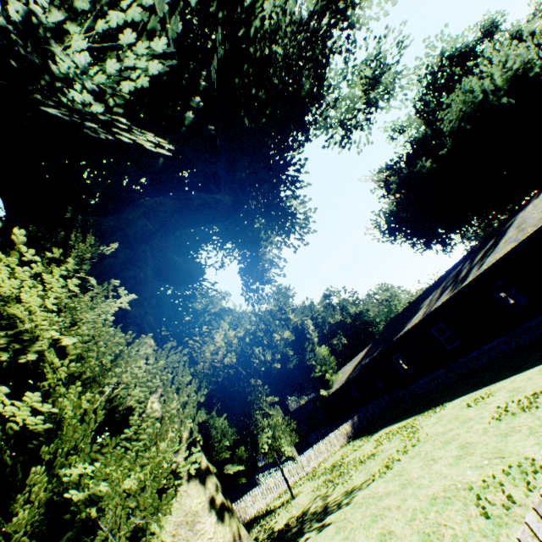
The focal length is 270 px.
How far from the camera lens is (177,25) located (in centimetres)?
1018

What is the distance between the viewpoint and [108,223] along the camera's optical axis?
1156 cm

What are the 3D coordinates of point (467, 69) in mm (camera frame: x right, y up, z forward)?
(22557, 23140, 31047)

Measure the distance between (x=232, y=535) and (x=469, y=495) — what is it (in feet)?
17.5

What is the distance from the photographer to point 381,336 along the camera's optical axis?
26547mm

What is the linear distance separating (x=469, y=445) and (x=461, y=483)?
228 cm

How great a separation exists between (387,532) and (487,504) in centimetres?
258

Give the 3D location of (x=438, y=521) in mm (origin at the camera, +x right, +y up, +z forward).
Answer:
(3561, -5328, 5770)

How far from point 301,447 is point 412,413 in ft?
92.4

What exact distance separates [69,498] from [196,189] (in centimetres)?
2202

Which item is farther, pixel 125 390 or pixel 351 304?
pixel 351 304

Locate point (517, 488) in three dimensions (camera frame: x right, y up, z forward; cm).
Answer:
(476, -419, 522)

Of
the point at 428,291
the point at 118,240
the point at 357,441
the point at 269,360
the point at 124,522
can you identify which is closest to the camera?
the point at 124,522

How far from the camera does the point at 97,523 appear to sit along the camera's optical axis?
3141 mm

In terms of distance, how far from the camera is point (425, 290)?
80.2ft

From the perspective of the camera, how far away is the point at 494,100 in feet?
75.0

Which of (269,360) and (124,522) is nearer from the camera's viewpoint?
(124,522)

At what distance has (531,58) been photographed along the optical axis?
20.7 m

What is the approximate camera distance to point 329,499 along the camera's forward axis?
493 inches

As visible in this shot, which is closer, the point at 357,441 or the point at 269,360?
the point at 357,441

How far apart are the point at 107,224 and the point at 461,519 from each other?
557 inches

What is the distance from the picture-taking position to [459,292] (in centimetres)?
1781

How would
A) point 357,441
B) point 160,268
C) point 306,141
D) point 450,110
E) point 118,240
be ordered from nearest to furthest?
point 118,240, point 160,268, point 306,141, point 357,441, point 450,110
